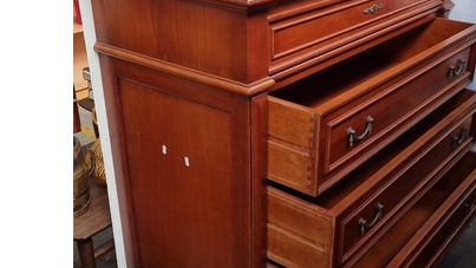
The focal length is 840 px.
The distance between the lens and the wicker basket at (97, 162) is 2.729 meters.
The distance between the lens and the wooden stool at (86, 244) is 2.527 meters.
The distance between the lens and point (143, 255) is 2.524 meters.
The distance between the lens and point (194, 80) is 2.083 meters.
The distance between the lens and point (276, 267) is 2.256 meters.
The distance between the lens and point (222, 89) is 2.037 meters.
